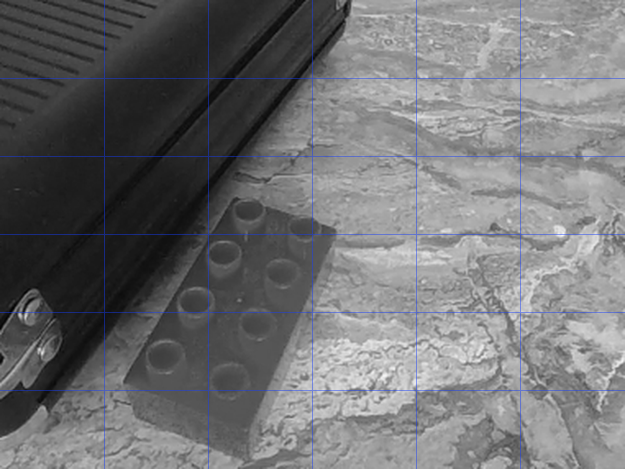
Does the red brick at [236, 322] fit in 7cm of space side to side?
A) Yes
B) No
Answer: A
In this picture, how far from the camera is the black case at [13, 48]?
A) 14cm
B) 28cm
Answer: A
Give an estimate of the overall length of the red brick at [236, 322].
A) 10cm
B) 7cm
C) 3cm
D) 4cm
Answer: B
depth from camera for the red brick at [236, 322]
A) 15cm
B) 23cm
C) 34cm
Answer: A
